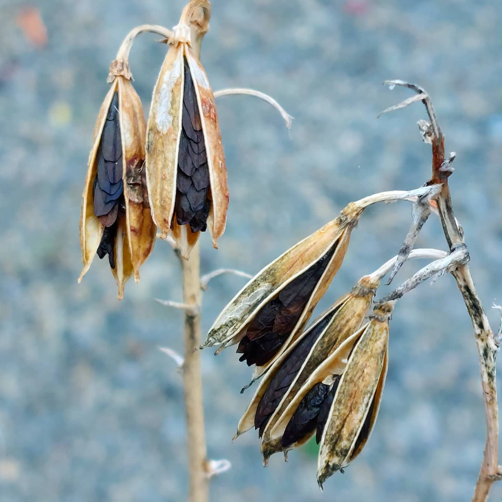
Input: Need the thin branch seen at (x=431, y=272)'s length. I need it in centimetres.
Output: Maybe 1.5 centimetres.
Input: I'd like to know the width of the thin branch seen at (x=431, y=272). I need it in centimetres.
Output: Roughly 0.2 centimetres.
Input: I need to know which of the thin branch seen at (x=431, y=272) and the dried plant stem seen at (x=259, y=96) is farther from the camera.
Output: The farther one is the dried plant stem.
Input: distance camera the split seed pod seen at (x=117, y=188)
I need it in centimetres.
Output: Looks like 14.3 centimetres.
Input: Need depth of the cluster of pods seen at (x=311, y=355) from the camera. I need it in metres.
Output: The camera is 0.140 metres from the cluster of pods seen at (x=311, y=355).
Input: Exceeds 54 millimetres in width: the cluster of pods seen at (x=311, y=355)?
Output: no
